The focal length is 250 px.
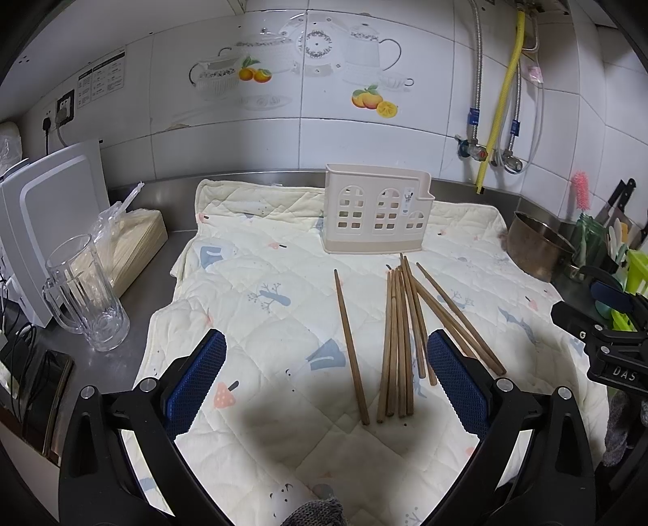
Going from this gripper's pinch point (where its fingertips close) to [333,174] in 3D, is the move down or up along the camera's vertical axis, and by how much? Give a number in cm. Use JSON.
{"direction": "up", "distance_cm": 16.4}

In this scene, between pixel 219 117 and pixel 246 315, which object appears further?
pixel 219 117

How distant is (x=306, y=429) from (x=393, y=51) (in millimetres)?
622

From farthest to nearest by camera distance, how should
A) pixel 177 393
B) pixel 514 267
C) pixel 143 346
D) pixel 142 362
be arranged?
pixel 514 267
pixel 143 346
pixel 142 362
pixel 177 393

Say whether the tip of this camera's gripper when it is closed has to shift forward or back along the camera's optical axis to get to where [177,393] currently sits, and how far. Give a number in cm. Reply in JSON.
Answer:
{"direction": "back", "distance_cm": 6.9}

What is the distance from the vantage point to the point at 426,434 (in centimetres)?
17.4

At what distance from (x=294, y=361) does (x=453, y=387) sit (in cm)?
19.4

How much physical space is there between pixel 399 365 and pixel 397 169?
13.24 inches

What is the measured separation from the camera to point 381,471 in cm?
14.7

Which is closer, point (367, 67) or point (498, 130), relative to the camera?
point (367, 67)

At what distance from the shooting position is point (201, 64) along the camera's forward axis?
1.081ft

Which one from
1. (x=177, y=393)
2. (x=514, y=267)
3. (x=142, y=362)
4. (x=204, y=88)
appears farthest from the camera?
(x=514, y=267)

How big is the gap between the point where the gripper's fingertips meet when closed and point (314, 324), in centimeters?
16.7

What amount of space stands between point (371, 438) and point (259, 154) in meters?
0.501

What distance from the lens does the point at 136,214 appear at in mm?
386

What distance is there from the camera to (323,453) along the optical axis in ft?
0.532

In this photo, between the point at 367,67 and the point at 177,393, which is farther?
the point at 367,67

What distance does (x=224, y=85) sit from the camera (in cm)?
36.7

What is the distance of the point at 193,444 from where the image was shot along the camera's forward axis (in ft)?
0.490

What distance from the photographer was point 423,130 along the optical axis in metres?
0.469

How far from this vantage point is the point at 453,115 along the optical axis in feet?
1.461

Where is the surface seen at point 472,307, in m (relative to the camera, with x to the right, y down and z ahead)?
(0.219, 0.069, 0.324)

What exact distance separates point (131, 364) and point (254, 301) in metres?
0.187

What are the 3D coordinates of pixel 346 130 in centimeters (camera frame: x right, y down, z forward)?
(4.1, -26.4, 45.6)

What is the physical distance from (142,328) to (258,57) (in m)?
0.502

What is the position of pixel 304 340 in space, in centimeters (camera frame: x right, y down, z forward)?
(-2.4, 8.9, 26.9)

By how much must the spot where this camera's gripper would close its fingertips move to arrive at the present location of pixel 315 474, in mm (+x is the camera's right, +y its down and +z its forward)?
(-9, 135, 14)
